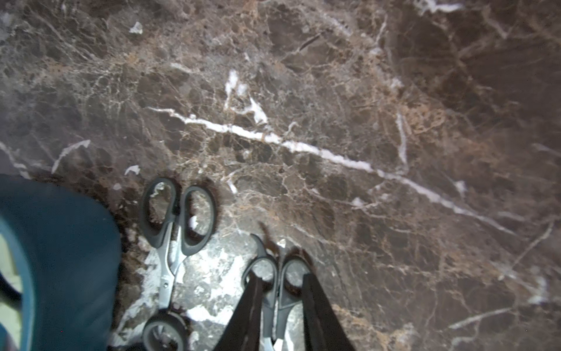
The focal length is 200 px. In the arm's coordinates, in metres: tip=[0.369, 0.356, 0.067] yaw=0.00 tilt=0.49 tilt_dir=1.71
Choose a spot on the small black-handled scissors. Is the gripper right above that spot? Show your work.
Small black-handled scissors: pixel (281, 291)
Spot straight below the gripper: (284, 249)
Error right in the image ≈ -0.003 m
Error up in the image ≈ -0.030 m
Image right, in the arm's axes = (cos(yaw), sin(yaw)) = (cos(0.00), sin(0.00)) = (1.000, 0.000)
Image up, in the arm's axes = (-sin(yaw), cos(yaw)) = (0.000, 1.000)
Move = error right × image right + error up × image up = -0.003 × (1.000, 0.000) + (-0.030) × (0.000, 1.000) = (-0.003, -0.030) m
New position = tip + move = (0.369, 0.356) + (-0.003, -0.030) = (0.366, 0.326) m
Length of the move = √((-0.003)² + (-0.030)²) = 0.030 m
Lined up (within 0.02 m)? 0.030 ≥ 0.02, so no
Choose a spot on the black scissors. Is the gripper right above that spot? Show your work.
Black scissors: pixel (168, 321)
Spot straight below the gripper: (284, 249)
Error right in the image ≈ -0.088 m
Error up in the image ≈ -0.051 m
Image right, in the arm's axes = (cos(yaw), sin(yaw)) = (cos(0.00), sin(0.00)) = (1.000, 0.000)
Image up, in the arm's axes = (-sin(yaw), cos(yaw)) = (0.000, 1.000)
Move = error right × image right + error up × image up = -0.088 × (1.000, 0.000) + (-0.051) × (0.000, 1.000) = (-0.088, -0.051) m
New position = tip + move = (0.369, 0.356) + (-0.088, -0.051) = (0.281, 0.305) m
Length of the move = √((-0.088)² + (-0.051)²) = 0.102 m
Lined up (within 0.02 m)? 0.102 ≥ 0.02, so no
